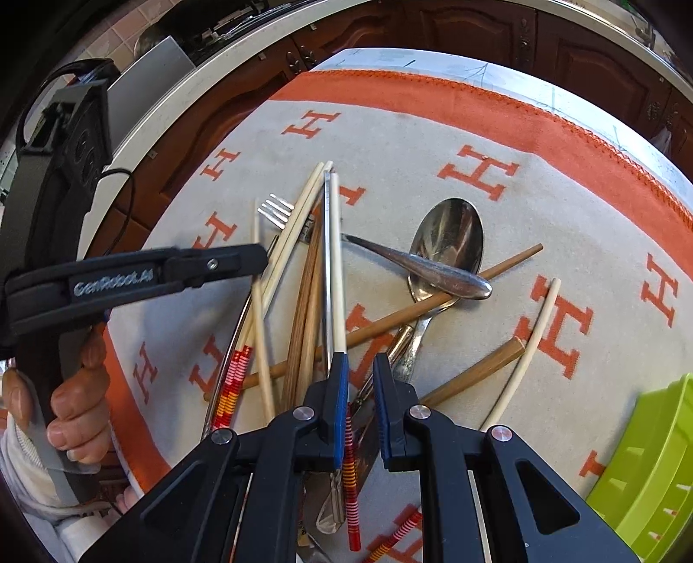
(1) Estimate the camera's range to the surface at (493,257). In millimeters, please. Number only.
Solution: 140
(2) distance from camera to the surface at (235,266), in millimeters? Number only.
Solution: 136
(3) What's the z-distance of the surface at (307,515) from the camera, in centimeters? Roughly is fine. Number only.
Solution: 12
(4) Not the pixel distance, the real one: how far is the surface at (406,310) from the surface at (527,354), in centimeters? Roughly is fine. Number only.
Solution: 7
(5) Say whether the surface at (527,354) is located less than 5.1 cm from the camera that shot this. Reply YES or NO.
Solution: NO
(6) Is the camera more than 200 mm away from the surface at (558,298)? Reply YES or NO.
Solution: NO
